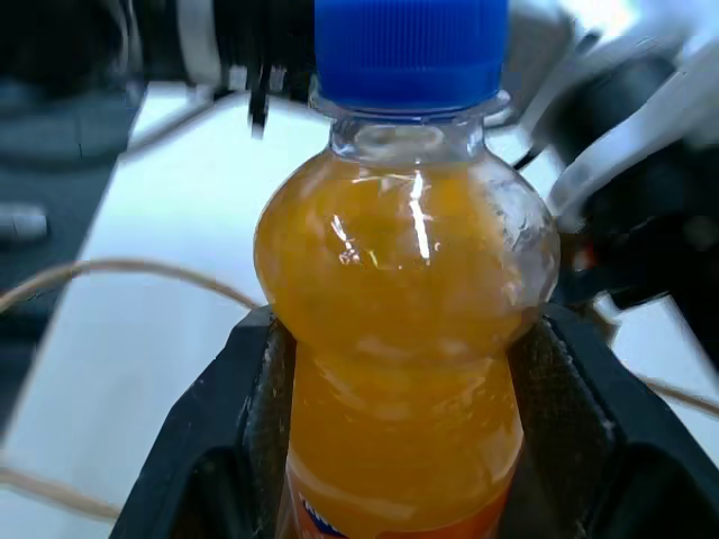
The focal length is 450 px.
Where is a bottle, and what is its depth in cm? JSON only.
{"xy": [408, 249], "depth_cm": 7.0}
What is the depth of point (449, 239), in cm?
7.1
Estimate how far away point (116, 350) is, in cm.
25.7
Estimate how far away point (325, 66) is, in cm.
7.0
